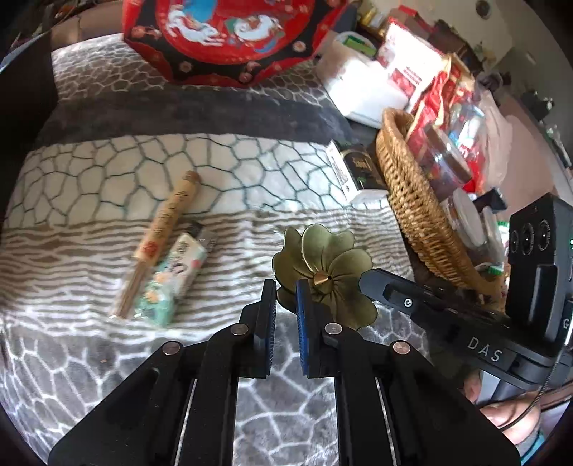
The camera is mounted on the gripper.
Q: Which is farther from the spot the photo was taken from, the surface at 116,218 or the surface at 253,139?
A: the surface at 253,139
Q: What distance separates the surface at 437,322 from the camera? In m, please.
A: 0.087 metres
Q: Can you tell how far the surface at 394,299 is from the camera? In m, please.
A: 0.126 metres
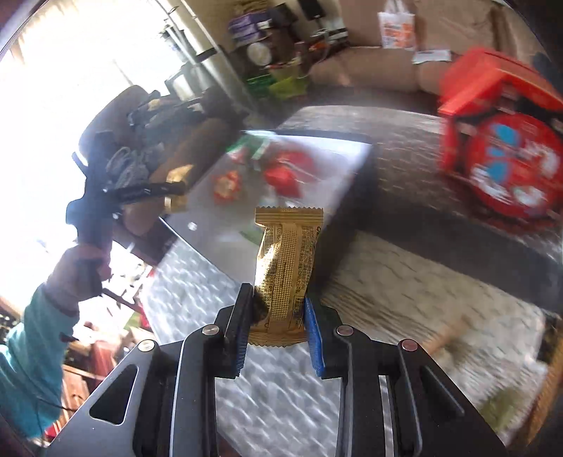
Q: Which is farther from the spot the photo was taken from, the surface at 231,123 or the surface at 403,118?
A: the surface at 231,123
Q: What distance separates the surface at 390,92 from the camera? In m, please.
A: 0.792 metres
Q: Can you tell how far the surface at 162,140 is from the camera? In m, please.
A: 0.918 metres
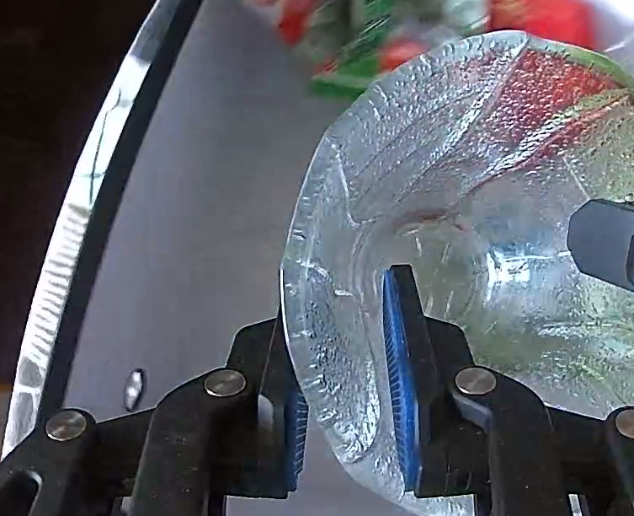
Q: Which is farther from the spot the photo was taken from, the surface at 338,233 or the surface at 77,349?
A: the surface at 77,349
Q: What distance separates the surface at 122,288 from the camera? In m, please.
A: 0.159 metres
Q: Can you tell how far the surface at 617,224 is from the camera? In m, please.
A: 0.102 metres
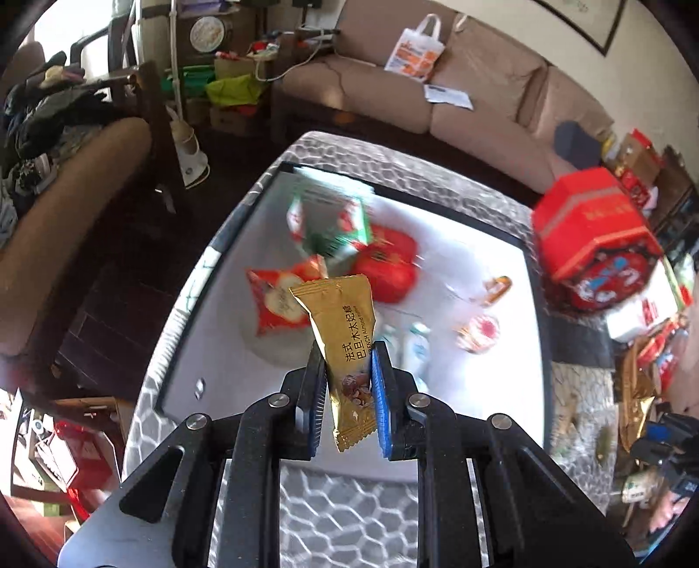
Q: Which is farther from the spot the photo was taken from, the surface at 209,384 or the surface at 500,133?
A: the surface at 500,133
Q: What distance separates the surface at 560,397 from the camera? In m, please.
A: 0.319 metres
Q: Can you tell how far the surface at 442,331 is from the camera? In m, please.
A: 0.336 metres
